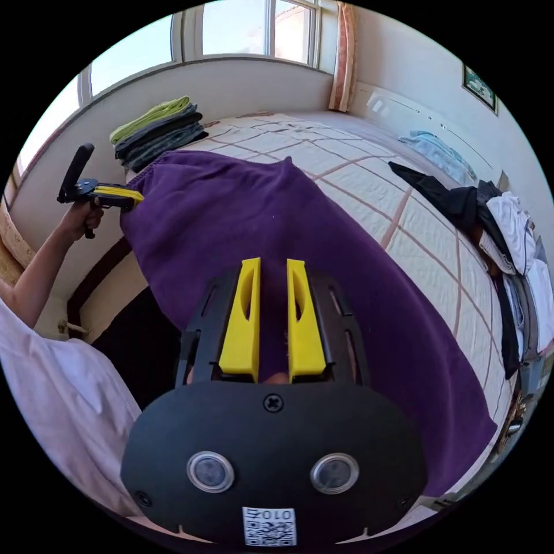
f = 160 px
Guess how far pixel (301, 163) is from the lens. 296 millimeters
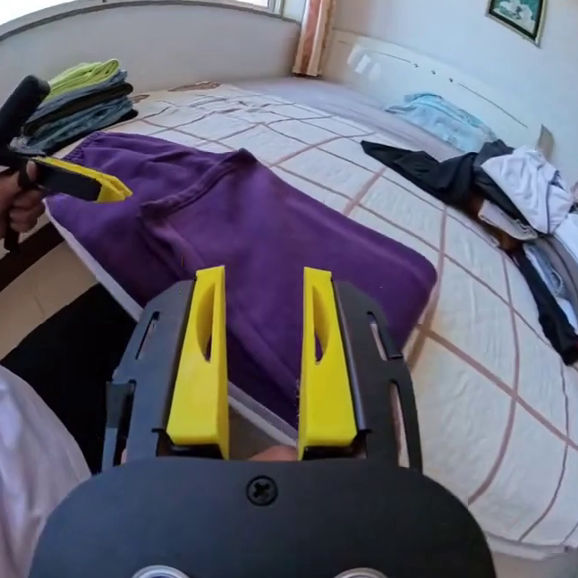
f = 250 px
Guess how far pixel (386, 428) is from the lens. 60 millimeters
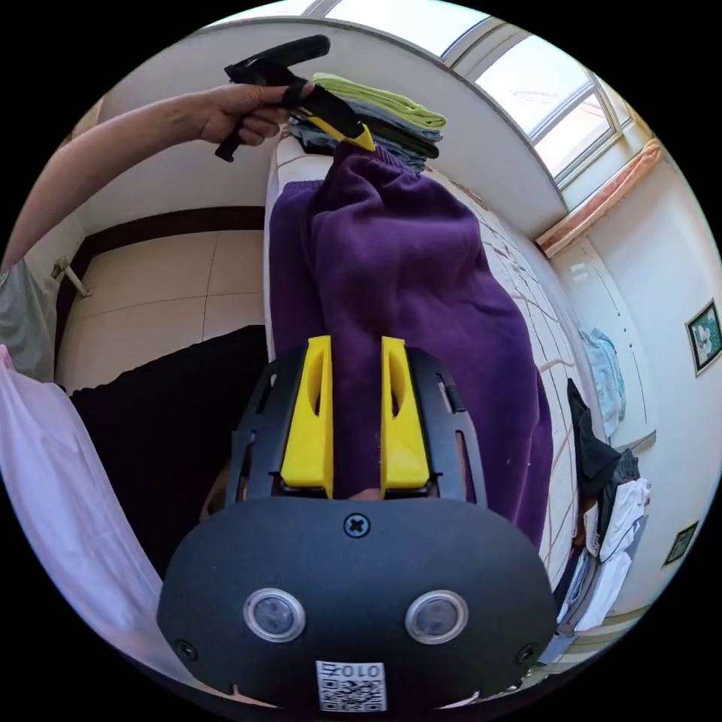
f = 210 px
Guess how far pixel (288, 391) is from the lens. 88 millimeters
